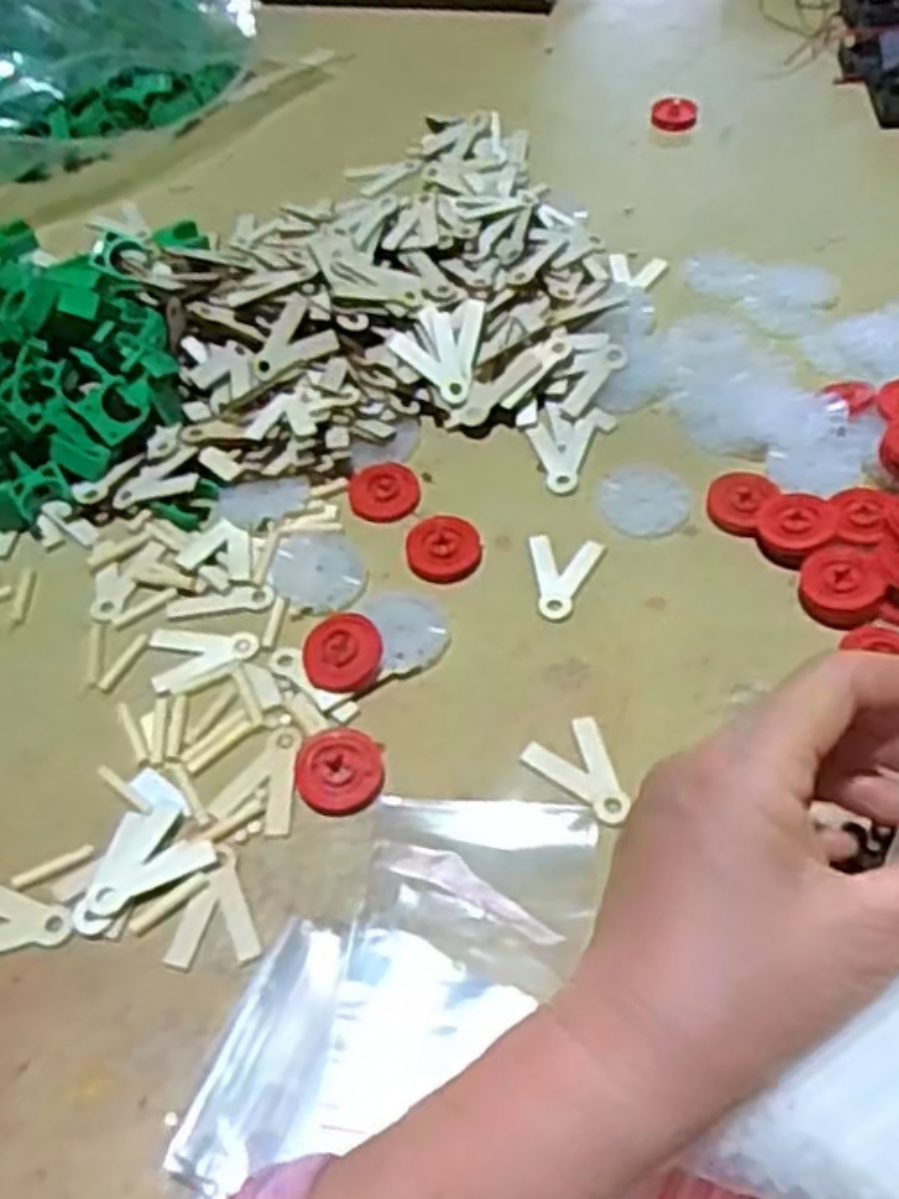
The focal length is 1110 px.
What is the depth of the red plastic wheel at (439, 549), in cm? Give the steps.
Edge pixels: (405, 549), (483, 549)
Physical span ≈ 3.4 cm
Span in the image = 483 − 405 = 78 px
Distance from the camera = focal length × physical span / span in the image = 1110 × 3.4 / 78 = 48.4 cm
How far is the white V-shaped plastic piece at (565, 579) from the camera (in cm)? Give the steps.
Edge pixels: (546, 535), (546, 621)
Physical span ≈ 3.6 cm
Span in the image = 621 − 535 = 86 px
Distance from the camera = focal length × physical span / span in the image = 1110 × 3.6 / 86 = 46.5 cm
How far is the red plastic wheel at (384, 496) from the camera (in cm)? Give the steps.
Edge pixels: (347, 492), (421, 492)
Physical span ≈ 3.4 cm
Span in the image = 421 − 347 = 74 px
Distance from the camera = focal length × physical span / span in the image = 1110 × 3.4 / 74 = 51.0 cm
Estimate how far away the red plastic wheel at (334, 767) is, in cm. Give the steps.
Edge pixels: (294, 772), (385, 772)
Physical span ≈ 3.4 cm
Span in the image = 385 − 294 = 91 px
Distance from the camera = focal length × physical span / span in the image = 1110 × 3.4 / 91 = 41.5 cm
